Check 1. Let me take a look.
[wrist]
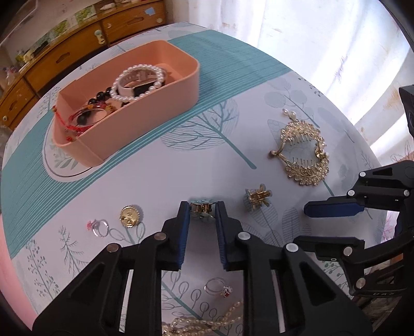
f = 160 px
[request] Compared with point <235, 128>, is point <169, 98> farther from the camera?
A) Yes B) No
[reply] B
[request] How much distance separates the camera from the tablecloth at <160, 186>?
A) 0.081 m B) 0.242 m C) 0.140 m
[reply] C
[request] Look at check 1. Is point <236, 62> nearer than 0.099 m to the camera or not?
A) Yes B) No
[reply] B
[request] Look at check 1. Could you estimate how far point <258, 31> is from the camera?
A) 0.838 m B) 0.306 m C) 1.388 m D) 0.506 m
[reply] B
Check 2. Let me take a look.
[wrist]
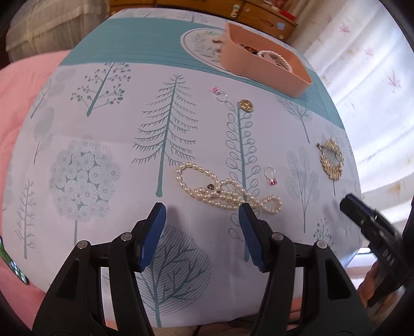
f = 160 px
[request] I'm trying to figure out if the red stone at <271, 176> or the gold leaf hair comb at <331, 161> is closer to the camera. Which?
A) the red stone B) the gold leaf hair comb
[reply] A
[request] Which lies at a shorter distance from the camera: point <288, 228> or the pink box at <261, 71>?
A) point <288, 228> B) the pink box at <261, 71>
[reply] A
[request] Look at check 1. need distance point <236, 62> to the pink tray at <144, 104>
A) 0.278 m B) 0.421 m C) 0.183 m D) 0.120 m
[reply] C
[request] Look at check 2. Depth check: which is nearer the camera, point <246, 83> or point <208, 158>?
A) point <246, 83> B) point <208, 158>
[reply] B
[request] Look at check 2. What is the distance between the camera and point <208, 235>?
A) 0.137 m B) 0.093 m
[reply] A
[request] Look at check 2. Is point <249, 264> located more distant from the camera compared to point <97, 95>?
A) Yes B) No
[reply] B
